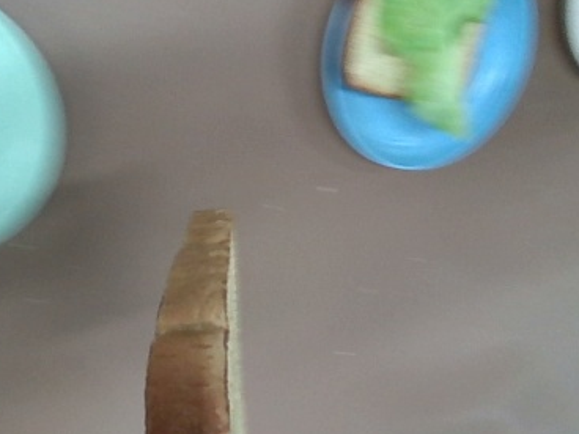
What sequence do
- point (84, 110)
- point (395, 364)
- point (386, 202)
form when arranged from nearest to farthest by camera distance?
point (84, 110) < point (386, 202) < point (395, 364)

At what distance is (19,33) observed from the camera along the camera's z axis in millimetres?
402

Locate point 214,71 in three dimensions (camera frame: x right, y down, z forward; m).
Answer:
(-0.060, -0.115, 0.490)

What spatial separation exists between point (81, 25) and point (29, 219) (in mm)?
153

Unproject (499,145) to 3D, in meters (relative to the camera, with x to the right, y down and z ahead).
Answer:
(0.208, -0.070, 0.636)

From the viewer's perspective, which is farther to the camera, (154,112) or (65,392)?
(65,392)

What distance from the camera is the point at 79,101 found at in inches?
17.87

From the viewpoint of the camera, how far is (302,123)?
0.538 m

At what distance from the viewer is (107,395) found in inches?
21.83

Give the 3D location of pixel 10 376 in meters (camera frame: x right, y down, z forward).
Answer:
(-0.246, 0.140, 0.507)

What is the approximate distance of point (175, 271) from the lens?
166mm

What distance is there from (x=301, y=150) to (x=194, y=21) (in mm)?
145

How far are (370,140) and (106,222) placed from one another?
24.1cm

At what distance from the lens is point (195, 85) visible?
0.487 metres

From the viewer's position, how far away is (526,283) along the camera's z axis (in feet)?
2.393

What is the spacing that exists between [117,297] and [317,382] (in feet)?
0.818

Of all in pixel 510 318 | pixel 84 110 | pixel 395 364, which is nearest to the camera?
pixel 84 110

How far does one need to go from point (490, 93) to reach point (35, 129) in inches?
15.83

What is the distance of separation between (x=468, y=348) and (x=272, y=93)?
403mm

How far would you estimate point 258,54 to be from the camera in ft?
1.641

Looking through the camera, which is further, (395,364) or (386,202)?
(395,364)

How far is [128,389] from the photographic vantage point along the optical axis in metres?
0.561

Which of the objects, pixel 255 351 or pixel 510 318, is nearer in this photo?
pixel 255 351
